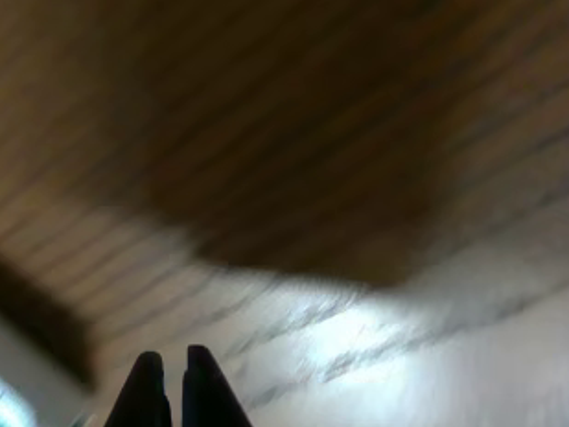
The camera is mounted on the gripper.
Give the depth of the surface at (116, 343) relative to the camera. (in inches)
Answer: Roughly 4.9 in from the viewpoint.
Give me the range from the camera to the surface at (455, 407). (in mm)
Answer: That's 118 mm.
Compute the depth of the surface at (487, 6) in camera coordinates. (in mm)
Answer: 95 mm.
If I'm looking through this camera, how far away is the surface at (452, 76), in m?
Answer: I'd estimate 0.099 m.
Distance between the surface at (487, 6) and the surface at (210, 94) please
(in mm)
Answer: My estimate is 45 mm.
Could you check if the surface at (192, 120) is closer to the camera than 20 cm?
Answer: yep
